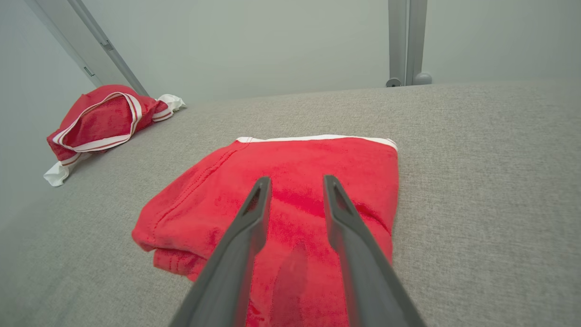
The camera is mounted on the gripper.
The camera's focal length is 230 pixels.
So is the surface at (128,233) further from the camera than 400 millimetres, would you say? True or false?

False

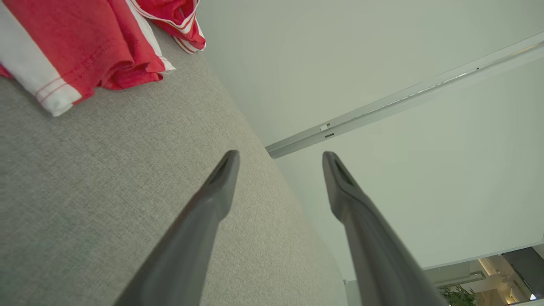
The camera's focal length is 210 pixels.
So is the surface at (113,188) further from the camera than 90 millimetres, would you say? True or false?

True

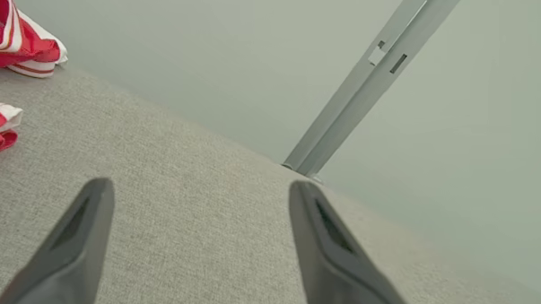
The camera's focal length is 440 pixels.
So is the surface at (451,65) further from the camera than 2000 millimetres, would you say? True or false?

False

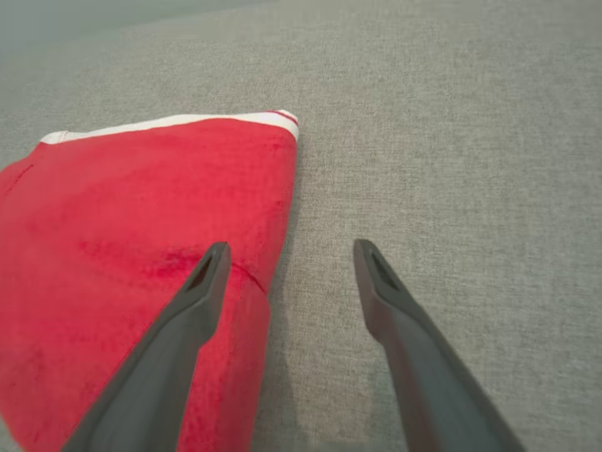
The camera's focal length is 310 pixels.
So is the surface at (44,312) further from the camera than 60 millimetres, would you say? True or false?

True

